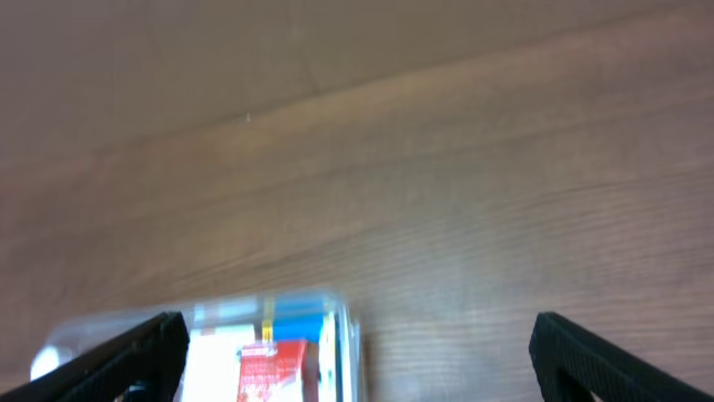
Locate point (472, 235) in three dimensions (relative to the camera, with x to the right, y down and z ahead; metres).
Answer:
(0.138, 0.041, 0.420)

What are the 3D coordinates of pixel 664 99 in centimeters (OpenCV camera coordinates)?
(38.5, -12.3, 44.4)

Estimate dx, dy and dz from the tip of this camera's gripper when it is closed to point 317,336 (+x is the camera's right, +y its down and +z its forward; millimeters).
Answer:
(-37, 104, 272)

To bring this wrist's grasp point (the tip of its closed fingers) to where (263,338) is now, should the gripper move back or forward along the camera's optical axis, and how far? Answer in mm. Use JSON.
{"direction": "forward", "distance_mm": 278}

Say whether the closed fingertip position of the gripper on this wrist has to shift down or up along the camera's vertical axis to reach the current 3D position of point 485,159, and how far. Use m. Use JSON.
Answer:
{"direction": "up", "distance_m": 0.087}

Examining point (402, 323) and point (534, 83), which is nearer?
point (402, 323)

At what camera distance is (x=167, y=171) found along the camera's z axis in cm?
59.6

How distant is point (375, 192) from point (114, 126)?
47.9cm

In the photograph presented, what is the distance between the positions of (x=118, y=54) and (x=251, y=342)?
1.455 ft

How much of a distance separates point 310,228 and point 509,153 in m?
0.27

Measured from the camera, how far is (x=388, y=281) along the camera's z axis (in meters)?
0.42

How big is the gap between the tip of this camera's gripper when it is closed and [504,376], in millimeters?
319

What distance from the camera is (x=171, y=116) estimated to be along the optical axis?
0.61 meters

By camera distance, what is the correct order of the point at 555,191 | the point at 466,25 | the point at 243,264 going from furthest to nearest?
the point at 466,25, the point at 243,264, the point at 555,191

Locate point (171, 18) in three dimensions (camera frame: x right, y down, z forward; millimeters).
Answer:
(-239, -237, 471)

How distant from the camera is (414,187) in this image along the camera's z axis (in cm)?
47.0

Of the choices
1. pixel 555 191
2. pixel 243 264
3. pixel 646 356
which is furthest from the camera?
pixel 243 264

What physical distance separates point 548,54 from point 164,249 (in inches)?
24.61

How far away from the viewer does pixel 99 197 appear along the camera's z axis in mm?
605

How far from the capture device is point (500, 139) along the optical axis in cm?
47.4

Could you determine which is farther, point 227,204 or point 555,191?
point 227,204

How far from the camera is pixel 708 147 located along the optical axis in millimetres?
403

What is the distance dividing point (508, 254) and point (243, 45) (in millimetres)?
448

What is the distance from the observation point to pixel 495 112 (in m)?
0.50

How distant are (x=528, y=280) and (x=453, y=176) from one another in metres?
0.15

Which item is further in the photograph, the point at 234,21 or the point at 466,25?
the point at 466,25

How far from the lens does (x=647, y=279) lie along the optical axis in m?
0.35
